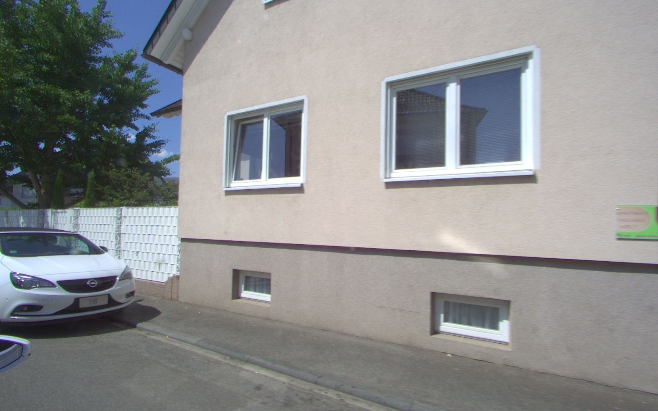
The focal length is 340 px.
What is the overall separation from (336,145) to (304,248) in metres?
1.62

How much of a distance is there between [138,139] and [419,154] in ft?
50.4

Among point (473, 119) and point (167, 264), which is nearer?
point (473, 119)

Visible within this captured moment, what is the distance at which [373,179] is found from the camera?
4768mm

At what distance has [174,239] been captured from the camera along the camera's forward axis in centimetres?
736

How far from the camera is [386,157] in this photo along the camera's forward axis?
4693 millimetres

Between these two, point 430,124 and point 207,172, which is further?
point 207,172

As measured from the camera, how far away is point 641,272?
10.8 ft

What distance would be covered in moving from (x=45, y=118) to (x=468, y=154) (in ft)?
46.7

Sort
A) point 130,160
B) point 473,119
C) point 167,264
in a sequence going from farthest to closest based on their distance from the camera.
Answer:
point 130,160 > point 167,264 > point 473,119

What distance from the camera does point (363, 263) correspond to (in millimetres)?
4827

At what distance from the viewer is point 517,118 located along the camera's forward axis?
424 centimetres

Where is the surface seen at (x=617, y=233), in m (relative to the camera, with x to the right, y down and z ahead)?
(2.90, 0.21, 3.38)

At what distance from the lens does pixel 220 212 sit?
6.31 m

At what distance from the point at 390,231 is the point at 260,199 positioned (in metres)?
2.39

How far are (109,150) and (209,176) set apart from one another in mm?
8485

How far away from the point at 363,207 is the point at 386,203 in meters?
0.35

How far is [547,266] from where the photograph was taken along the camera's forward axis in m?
3.70

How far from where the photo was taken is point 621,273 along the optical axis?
11.1 feet

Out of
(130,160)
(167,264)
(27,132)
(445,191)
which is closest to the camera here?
(445,191)

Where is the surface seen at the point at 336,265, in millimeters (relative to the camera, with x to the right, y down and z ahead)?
(111, 770, 5021)

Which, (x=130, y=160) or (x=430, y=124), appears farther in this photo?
(x=130, y=160)

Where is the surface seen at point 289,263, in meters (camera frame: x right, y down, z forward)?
(-0.65, 0.81, 5.48)
